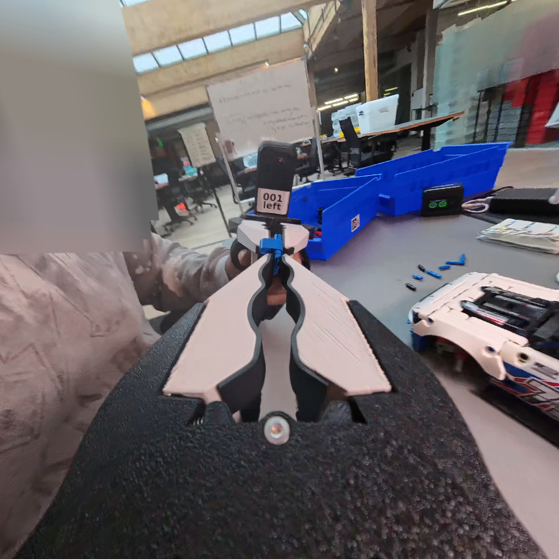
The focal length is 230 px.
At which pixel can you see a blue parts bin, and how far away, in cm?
[393, 196], 55.9 cm

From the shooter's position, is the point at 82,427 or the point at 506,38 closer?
the point at 82,427

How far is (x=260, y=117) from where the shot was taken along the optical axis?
2.16 meters

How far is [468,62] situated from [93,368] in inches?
252.28

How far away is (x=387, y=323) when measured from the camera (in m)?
0.29

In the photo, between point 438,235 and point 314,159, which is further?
point 314,159

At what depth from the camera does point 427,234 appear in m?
0.47

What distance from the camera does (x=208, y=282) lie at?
355 millimetres

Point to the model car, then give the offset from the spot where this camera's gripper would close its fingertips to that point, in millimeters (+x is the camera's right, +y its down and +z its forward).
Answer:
(484, 332), offset (168, 58, 40)

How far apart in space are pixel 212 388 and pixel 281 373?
0.22m

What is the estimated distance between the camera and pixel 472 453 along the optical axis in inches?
2.04

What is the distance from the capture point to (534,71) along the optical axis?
3.30m

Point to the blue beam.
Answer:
[276,261]

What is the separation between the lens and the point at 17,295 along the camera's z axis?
0.17 metres

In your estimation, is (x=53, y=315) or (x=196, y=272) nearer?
(x=53, y=315)

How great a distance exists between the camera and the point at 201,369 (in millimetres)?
69

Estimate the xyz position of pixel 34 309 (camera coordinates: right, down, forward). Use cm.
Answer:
(-18.4, 2.3, 17.6)

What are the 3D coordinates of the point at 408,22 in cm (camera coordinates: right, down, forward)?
(274.6, -545.2, 497.7)

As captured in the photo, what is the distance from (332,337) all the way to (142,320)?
0.29 meters

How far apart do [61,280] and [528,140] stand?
5.81 metres
